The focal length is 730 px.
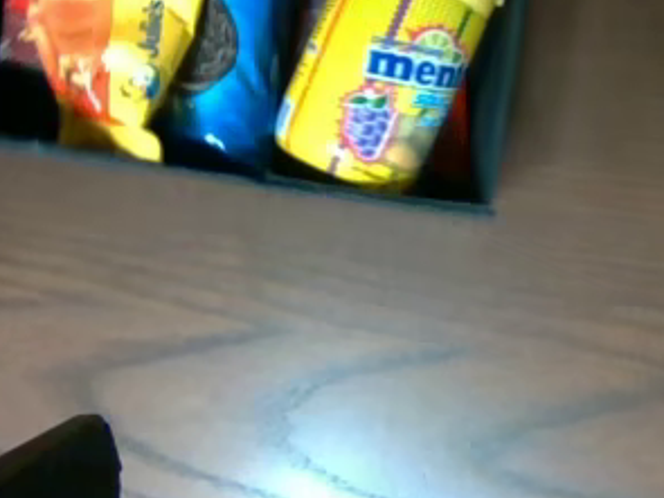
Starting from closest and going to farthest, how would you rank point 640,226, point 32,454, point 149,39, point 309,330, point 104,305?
1. point 32,454
2. point 149,39
3. point 640,226
4. point 309,330
5. point 104,305

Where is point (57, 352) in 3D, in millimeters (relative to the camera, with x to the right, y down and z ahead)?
(-126, 48, 375)

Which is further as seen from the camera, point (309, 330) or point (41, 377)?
point (41, 377)

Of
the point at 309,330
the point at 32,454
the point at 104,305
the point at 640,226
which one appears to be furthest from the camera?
the point at 104,305

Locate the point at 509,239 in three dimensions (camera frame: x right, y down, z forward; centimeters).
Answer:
(8.0, -0.4, 32.2)

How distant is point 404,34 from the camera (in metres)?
0.262

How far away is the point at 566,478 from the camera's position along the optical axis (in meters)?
0.314

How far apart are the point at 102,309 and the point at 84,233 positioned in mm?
38

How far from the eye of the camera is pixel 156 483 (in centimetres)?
36.1

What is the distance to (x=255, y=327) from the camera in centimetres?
35.1

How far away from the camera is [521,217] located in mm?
321

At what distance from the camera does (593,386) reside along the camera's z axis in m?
0.311

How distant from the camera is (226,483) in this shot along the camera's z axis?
35.2cm

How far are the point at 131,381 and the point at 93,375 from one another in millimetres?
19

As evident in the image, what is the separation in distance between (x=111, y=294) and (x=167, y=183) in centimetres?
5.8

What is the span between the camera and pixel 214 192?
1.174 ft

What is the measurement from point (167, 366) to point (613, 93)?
24.1 cm

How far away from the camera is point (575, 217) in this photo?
1.034 ft

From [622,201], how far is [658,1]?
0.309 feet

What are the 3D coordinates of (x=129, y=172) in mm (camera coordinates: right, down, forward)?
(-94, -37, 369)

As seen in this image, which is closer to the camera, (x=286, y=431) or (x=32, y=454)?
(x=32, y=454)

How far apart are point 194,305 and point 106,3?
14.0 cm

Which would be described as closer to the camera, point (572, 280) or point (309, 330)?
point (572, 280)
